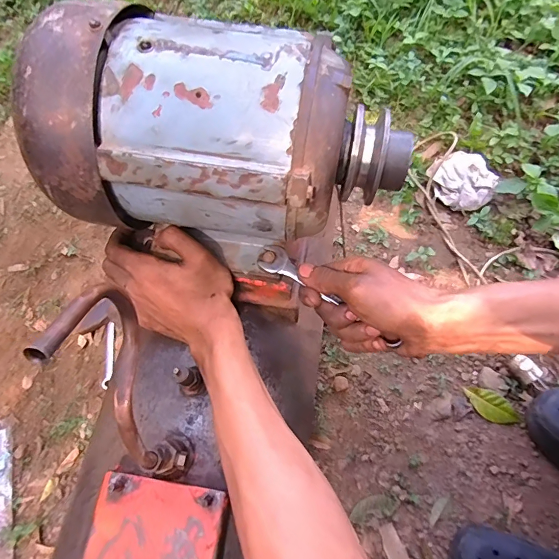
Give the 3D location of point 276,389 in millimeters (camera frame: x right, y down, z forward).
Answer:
(-3, 111, 407)

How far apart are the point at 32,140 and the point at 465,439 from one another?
0.677 m

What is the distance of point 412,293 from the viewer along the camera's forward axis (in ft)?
1.012

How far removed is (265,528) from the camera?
0.804 ft

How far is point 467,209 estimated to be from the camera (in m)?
0.780

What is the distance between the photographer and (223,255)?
37.4cm

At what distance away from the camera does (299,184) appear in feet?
0.833

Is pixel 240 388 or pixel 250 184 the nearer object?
pixel 250 184

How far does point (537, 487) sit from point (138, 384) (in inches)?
23.75

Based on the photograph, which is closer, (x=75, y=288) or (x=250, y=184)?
(x=250, y=184)

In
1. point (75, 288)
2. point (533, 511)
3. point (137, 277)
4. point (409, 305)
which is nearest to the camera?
point (409, 305)

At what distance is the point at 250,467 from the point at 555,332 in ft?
0.817

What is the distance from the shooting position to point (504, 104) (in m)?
0.861

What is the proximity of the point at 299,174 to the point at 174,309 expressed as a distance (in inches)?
6.76

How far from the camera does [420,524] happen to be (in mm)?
590

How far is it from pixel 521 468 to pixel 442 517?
145mm

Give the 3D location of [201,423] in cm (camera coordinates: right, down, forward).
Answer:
(-7.2, 13.2, 36.9)

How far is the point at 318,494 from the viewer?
264 millimetres

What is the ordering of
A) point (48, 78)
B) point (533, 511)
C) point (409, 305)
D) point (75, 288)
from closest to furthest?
point (48, 78)
point (409, 305)
point (533, 511)
point (75, 288)

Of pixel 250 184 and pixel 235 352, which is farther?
pixel 235 352

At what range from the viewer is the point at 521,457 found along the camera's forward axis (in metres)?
0.623

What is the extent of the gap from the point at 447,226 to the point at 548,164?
251mm

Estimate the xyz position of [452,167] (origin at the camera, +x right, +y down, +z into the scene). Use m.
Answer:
(0.333, -0.216, 0.773)
